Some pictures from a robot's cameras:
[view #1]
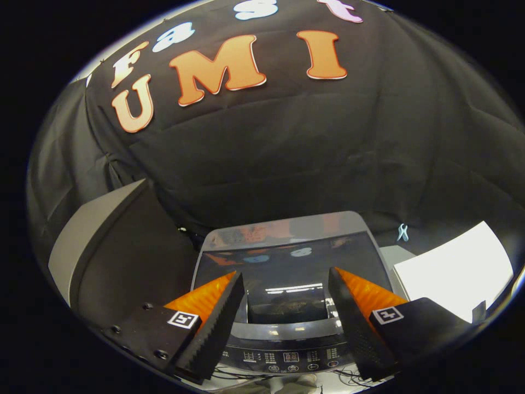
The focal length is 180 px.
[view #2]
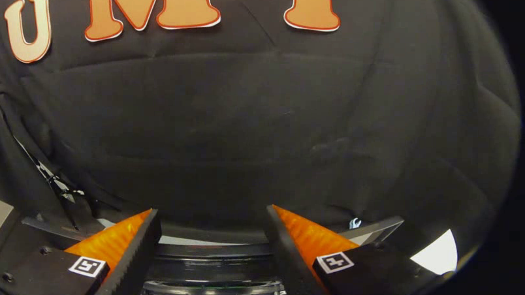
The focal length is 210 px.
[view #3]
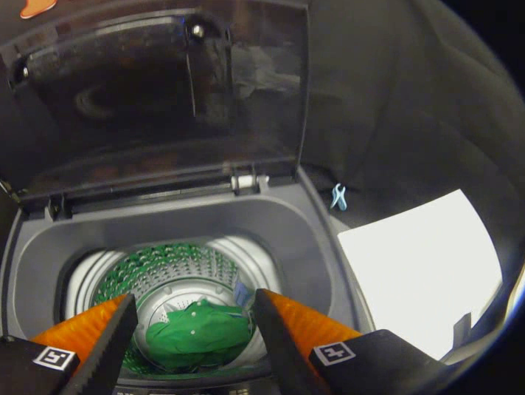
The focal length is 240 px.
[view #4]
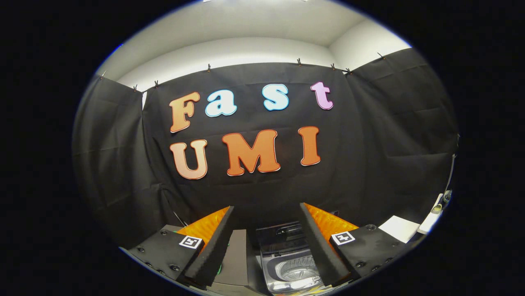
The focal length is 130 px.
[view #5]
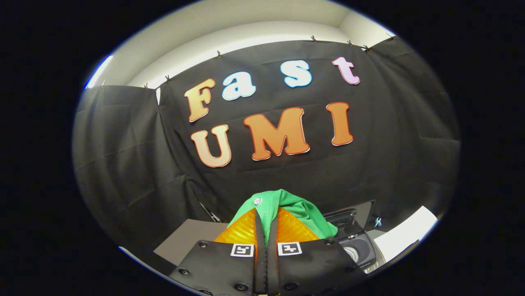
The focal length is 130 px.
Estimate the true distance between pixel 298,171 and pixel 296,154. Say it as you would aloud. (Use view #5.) one hundred thirty-four millimetres
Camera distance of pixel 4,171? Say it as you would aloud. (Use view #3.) one hundred eighty-one millimetres
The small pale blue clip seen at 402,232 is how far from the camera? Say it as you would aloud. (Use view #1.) nine hundred twenty-six millimetres
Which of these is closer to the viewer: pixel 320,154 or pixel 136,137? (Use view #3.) pixel 136,137
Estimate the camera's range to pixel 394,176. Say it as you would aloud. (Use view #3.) one thousand forty-four millimetres
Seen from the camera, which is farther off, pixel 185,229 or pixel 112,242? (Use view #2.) pixel 185,229
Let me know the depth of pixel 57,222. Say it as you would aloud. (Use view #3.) two hundred thirty-one millimetres
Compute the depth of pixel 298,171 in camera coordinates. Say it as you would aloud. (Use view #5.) eight hundred ninety-four millimetres
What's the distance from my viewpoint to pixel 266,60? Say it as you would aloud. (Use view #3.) two hundred nine millimetres
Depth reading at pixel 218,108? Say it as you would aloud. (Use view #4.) eight hundred ninety-six millimetres
